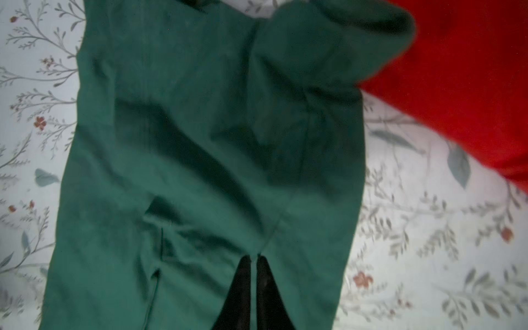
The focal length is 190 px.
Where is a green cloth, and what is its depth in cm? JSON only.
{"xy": [215, 166], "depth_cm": 14.3}
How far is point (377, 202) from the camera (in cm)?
14.9
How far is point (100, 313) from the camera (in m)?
0.18
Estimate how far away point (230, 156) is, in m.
0.14
